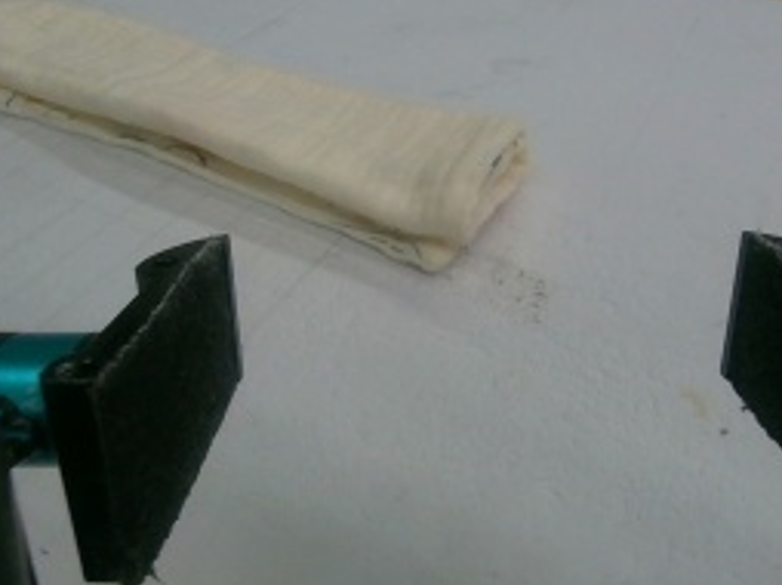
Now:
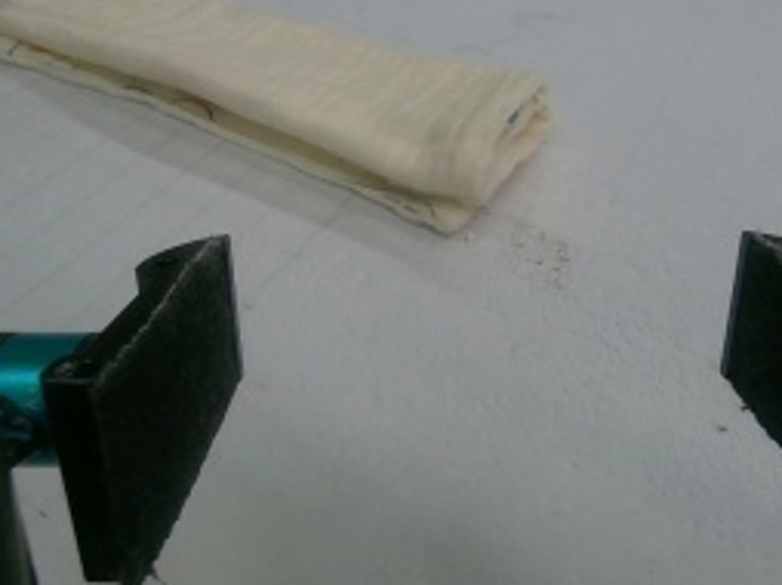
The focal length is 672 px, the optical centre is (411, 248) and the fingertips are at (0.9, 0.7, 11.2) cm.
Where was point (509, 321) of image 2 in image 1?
[491, 355]
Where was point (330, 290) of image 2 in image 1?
[321, 329]
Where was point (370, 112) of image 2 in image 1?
[362, 158]
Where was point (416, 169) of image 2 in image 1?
[407, 212]
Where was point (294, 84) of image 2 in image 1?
[287, 132]
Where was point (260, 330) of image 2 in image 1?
[253, 368]
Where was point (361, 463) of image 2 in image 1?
[351, 494]
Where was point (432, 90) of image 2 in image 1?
[418, 136]
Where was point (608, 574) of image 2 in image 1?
out of view
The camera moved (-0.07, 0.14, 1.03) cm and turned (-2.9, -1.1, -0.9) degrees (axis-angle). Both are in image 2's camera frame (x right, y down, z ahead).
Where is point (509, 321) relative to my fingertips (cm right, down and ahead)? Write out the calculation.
In image 1: (491, 355)
Lens distortion: small
With the camera's turn undone = (491, 355) rotated by (2.9, 1.1, 0.9) degrees = (502, 322)
Shift in x = 502 - 509 = -7 px, too small to triangulate
Depth ~ 19.2 cm
Right of the camera = (x - centre x) * depth / focal length = (509 - 411) * 19.2 / 672 = 2.8 cm
Down from the camera = (y - centre y) * depth / focal length = (321 - 248) * 19.2 / 672 = 2.1 cm
Offset = (right, down, depth) - fingertips = (2.8, 2.1, 19.2) - (0.9, 0.7, 11.2) = (1.9, 1.4, 8.0) cm
Would the fingertips close on that exact spot? no
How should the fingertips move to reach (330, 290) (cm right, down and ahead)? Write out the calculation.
In image 1: (321, 329)
Lens distortion: small
With the camera's turn undone = (321, 329) rotated by (2.9, 1.1, 0.9) degrees = (334, 293)
Shift in x = 334 - 330 = 4 px, too small to triangulate
Depth ~ 20.0 cm
Right of the camera = (x - centre x) * depth / focal length = (330 - 411) * 20.0 / 672 = -2.4 cm
Down from the camera = (y - centre y) * depth / focal length = (290 - 248) * 20.0 / 672 = 1.2 cm
Offset = (right, down, depth) - fingertips = (-2.4, 1.2, 20.0) - (0.9, 0.7, 11.2) = (-3.3, 0.5, 8.8) cm
Would the fingertips close on that exact spot? no
